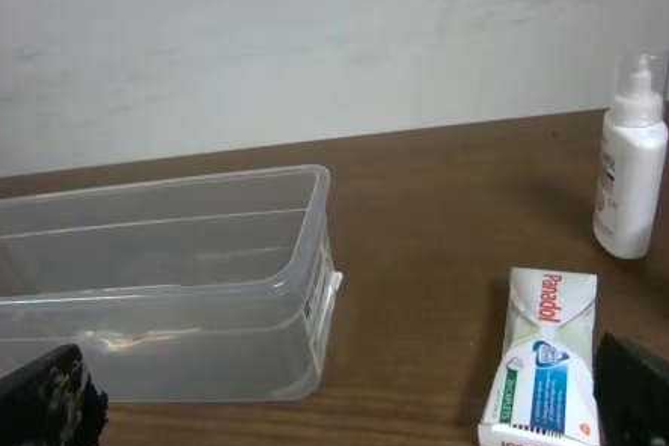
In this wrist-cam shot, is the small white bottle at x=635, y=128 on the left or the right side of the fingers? Right.
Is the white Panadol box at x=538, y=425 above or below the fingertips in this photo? Below.
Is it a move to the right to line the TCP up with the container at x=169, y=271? No.
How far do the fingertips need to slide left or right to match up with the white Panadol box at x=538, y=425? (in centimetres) 9.8 centimetres to the right.
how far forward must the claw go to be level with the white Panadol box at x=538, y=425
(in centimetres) 8.6 centimetres.
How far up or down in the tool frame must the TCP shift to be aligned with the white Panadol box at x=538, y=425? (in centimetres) 11.6 centimetres down.
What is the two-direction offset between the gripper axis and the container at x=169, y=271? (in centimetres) 12.9 centimetres to the left, then 15.8 centimetres down.
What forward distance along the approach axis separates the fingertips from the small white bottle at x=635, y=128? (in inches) 8.8 inches.
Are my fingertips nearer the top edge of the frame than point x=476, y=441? Yes.
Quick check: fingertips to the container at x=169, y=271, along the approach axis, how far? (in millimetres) 271 millimetres.
